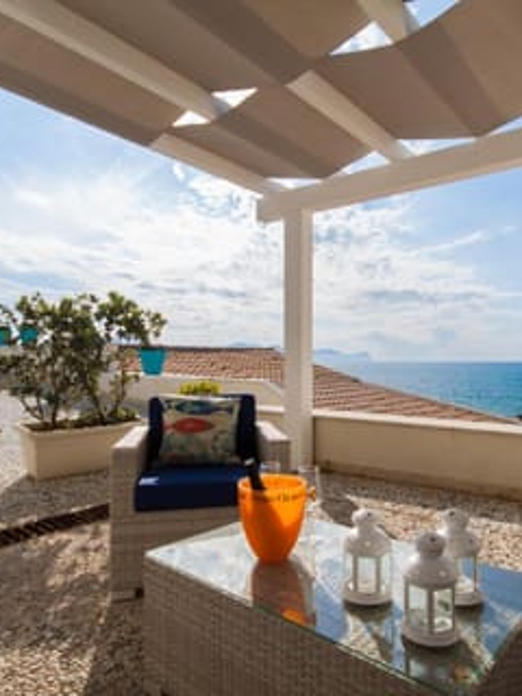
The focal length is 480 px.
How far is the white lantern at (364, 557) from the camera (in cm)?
135.0
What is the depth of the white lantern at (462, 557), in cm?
134.5
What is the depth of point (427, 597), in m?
1.162
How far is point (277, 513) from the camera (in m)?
1.548
